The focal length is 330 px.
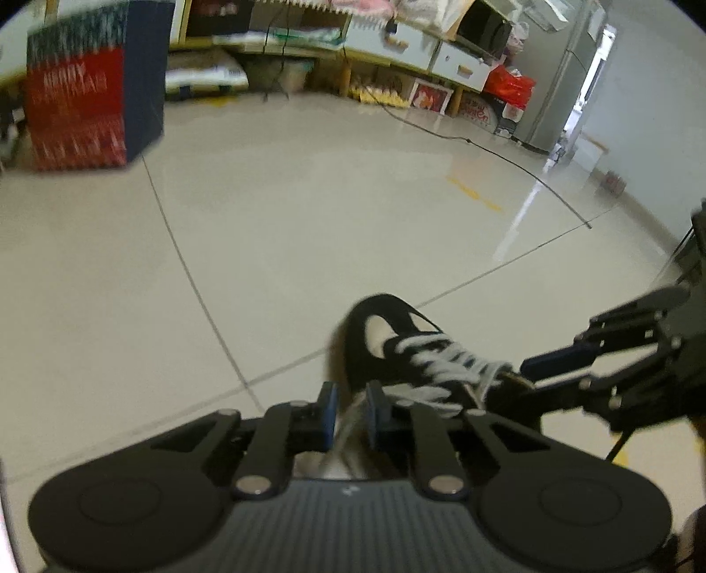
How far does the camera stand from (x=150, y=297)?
27.3 centimetres

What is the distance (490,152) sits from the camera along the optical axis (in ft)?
3.651

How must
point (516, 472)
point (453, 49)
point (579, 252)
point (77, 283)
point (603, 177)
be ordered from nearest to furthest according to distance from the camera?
point (516, 472) < point (77, 283) < point (579, 252) < point (453, 49) < point (603, 177)

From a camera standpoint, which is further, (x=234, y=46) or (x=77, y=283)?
(x=234, y=46)

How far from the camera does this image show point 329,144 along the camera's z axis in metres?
0.655

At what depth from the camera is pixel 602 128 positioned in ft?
6.963

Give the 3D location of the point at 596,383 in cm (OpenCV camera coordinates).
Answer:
(12.4, 3.7, 12.8)

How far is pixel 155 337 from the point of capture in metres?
0.246

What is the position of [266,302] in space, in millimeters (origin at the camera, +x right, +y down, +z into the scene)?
(-78, -8, 305)

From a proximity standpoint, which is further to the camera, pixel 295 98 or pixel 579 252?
pixel 295 98

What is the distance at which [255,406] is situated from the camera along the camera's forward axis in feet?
0.762

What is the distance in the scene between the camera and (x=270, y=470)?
6.4 centimetres

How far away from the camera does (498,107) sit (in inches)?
57.50

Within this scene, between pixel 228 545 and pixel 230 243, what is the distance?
1.148 feet

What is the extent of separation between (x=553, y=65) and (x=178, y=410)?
7.364 feet

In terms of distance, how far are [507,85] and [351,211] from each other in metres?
1.635

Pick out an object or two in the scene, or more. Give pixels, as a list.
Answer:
- pale lace strand (348,423)

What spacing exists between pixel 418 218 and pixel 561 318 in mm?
273
